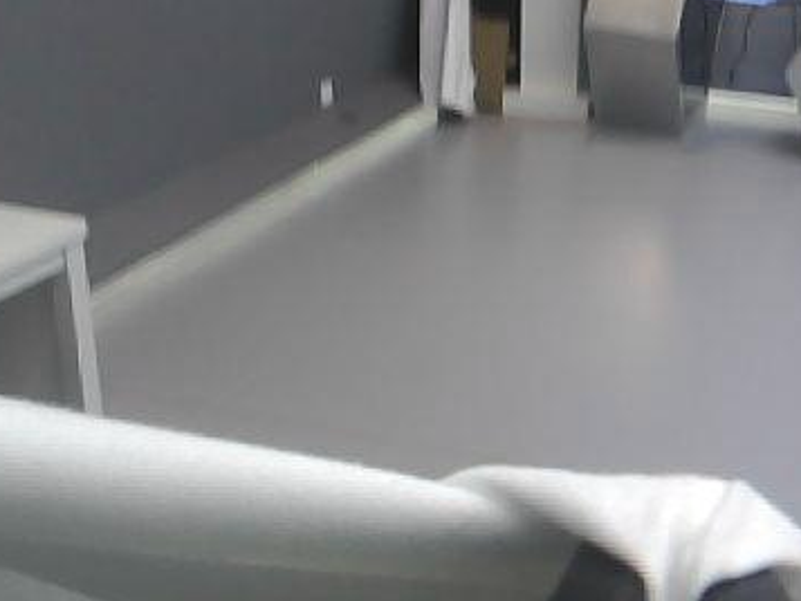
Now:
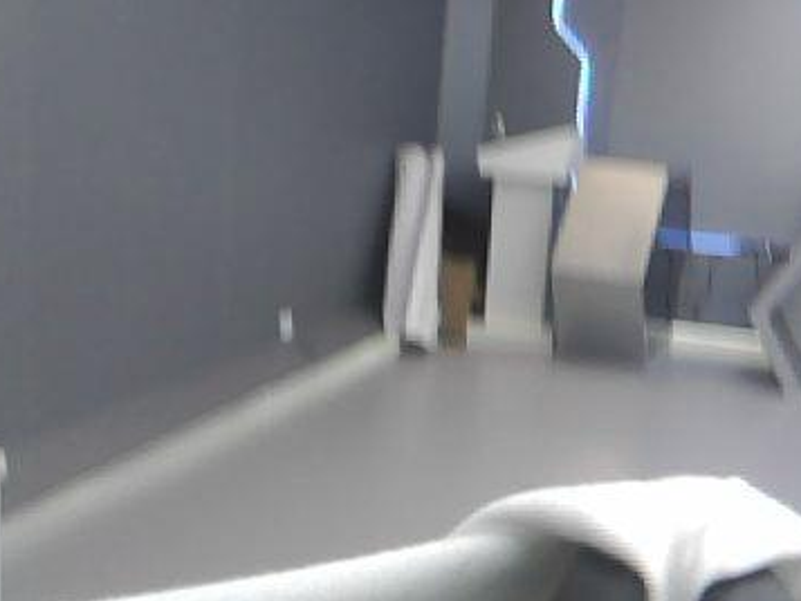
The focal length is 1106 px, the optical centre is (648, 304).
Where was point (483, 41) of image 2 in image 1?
out of view
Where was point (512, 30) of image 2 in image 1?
out of view
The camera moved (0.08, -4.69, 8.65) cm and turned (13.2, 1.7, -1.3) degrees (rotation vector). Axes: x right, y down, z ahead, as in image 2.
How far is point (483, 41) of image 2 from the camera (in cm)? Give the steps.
Match in image 1: out of view, so can't triangulate
Estimated depth ≈ 154.5 cm
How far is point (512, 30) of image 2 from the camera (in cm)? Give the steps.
Match in image 1: out of view, so can't triangulate
Estimated depth ≈ 153.7 cm
